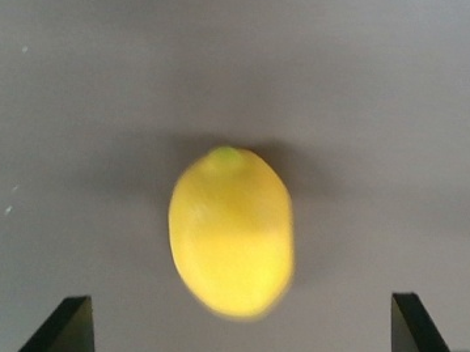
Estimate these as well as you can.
offset from gripper axis to the lemon located at x=229, y=215: 1.0 centimeters to the left / 0.8 centimeters up
end effector to the lemon located at x=229, y=215 axial: 7.0 centimeters
